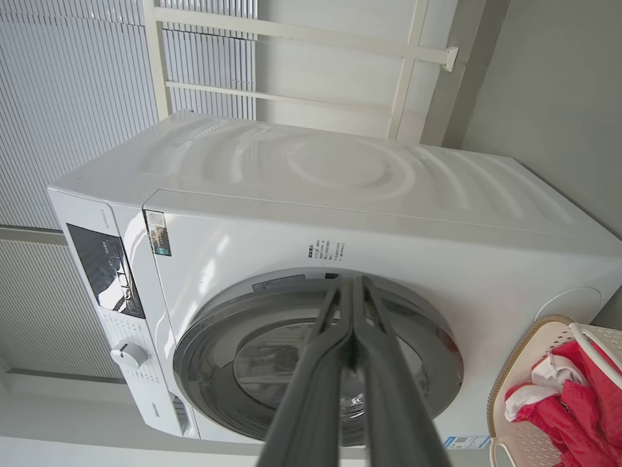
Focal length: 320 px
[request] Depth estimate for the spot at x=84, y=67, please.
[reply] 120.4 cm.
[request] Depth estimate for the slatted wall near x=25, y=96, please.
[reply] 127.5 cm.
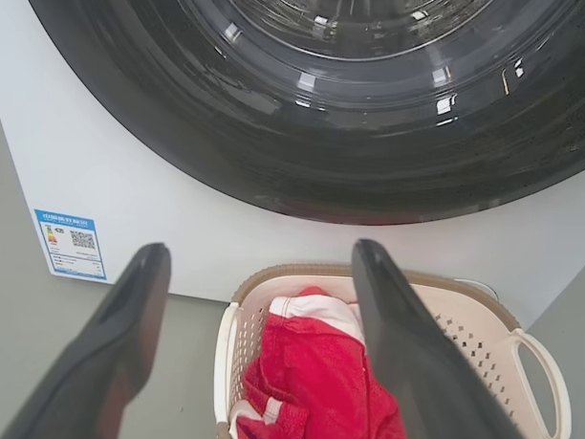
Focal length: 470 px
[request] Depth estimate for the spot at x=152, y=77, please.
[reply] 35.3 cm.
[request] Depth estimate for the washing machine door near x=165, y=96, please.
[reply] 36.2 cm.
